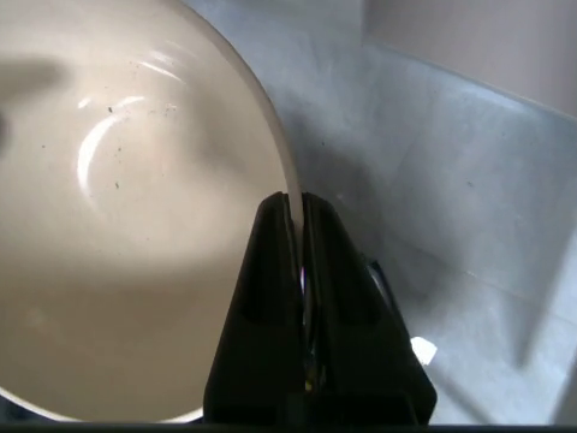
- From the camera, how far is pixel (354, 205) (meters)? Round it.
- Approx. 0.68 meters
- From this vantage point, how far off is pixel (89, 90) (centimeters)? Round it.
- Approx. 17 centimeters
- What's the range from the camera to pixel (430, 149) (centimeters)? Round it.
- Approx. 64 centimeters
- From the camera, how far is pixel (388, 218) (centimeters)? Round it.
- Approx. 67 centimeters
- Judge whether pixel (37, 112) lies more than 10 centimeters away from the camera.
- Yes
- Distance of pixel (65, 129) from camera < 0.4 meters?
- Yes
